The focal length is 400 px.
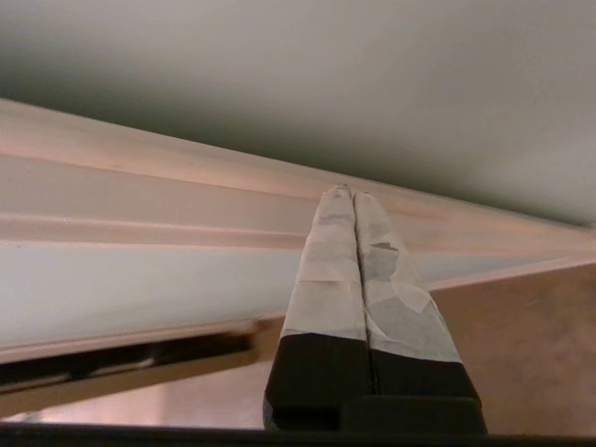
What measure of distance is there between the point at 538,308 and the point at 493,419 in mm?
226

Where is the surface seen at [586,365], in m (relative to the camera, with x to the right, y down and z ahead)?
(0.477, 0.236, 0.636)

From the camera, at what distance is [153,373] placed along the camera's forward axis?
104.0cm

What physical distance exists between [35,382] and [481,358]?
95.6 centimetres

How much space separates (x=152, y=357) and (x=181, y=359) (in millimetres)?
81

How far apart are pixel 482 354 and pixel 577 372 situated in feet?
0.517

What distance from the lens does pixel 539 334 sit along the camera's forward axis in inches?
27.10

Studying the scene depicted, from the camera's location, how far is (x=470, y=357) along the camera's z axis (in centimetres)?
76.5

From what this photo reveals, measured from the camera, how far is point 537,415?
26.66 inches

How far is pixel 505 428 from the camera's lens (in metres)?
0.706

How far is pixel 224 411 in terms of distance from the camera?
130.0cm

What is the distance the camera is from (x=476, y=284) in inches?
30.45

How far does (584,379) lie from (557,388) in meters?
0.046

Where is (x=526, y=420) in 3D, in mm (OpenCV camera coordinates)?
(408, 351, 689)

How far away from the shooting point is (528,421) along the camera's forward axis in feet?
2.249

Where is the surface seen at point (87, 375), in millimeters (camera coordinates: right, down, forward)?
(-506, 368, 975)

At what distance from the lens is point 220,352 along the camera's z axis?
122.7cm
